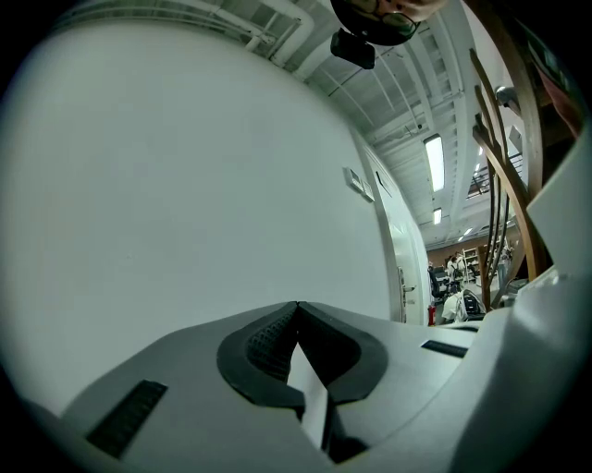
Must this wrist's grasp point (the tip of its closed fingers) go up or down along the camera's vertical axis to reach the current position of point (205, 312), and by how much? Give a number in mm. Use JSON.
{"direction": "down", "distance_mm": 36}

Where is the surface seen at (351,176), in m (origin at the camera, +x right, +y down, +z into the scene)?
(0.207, -0.224, 0.484)

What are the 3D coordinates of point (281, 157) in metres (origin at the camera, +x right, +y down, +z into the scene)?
(-0.032, -0.174, 0.284)

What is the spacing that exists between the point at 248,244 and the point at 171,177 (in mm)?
141

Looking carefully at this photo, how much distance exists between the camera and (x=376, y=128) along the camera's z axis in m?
1.092

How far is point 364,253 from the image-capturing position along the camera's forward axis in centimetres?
41.6

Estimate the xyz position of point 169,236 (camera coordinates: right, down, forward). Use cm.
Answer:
(-14.6, 0.1, 12.9)

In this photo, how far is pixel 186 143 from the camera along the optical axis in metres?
0.159

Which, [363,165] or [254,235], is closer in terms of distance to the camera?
[254,235]

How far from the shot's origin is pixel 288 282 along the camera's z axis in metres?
0.214

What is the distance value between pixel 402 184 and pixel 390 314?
8.859ft

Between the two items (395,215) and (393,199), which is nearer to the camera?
(395,215)

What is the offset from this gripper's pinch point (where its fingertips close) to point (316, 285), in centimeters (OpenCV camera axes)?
(3.0, 4.0, 14.1)

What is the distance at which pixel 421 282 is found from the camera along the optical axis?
4.145 ft

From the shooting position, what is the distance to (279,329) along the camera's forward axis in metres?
0.081

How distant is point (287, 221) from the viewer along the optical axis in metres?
0.246

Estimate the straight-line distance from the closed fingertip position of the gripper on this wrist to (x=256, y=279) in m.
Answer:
0.098

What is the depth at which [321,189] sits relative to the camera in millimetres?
345

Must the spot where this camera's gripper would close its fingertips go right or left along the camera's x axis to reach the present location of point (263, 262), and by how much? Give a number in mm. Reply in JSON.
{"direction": "left", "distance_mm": 56}

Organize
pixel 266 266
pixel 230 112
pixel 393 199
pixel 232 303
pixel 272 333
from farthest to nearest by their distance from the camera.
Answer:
pixel 393 199 → pixel 230 112 → pixel 266 266 → pixel 232 303 → pixel 272 333

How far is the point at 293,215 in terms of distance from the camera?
0.260 meters

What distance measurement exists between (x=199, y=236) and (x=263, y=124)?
0.981 feet

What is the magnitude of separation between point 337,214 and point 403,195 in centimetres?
277.4

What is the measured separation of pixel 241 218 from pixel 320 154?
35.0 centimetres

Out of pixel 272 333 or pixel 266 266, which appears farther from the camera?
pixel 266 266

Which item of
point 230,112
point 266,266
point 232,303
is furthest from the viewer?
point 230,112

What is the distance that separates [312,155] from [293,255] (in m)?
0.302
